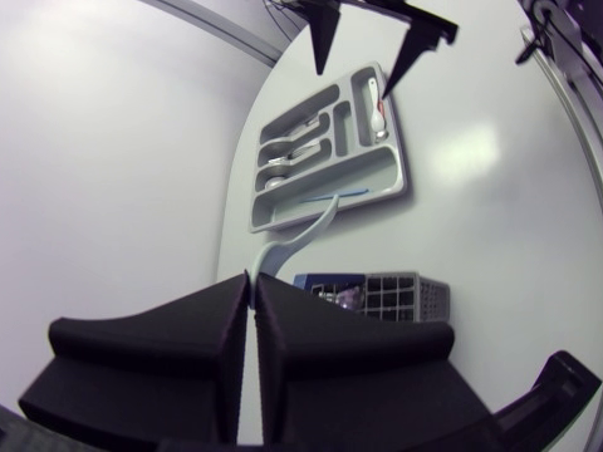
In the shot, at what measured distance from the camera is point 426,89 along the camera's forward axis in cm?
41.8

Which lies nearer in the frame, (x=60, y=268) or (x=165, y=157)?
(x=60, y=268)

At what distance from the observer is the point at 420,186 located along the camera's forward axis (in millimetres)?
404

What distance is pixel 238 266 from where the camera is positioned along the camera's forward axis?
2.383 feet

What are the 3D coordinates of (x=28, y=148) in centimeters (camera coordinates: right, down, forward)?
(-69.0, -18.9, 45.7)

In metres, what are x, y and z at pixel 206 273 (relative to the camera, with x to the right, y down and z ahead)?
(-0.273, 0.141, 0.793)

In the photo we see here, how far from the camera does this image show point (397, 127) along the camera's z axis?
1.490 ft

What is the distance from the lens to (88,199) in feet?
1.898

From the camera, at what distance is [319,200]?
1.843 feet

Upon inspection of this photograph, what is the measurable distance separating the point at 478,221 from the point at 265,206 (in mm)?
456

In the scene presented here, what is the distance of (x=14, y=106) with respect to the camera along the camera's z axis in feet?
1.372

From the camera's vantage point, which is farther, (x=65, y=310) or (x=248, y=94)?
(x=248, y=94)

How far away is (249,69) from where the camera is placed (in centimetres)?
108.3

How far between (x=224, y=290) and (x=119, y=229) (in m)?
0.708

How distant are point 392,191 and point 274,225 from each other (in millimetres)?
248

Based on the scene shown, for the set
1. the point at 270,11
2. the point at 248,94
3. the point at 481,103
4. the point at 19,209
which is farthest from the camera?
the point at 270,11

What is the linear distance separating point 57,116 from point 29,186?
224 mm
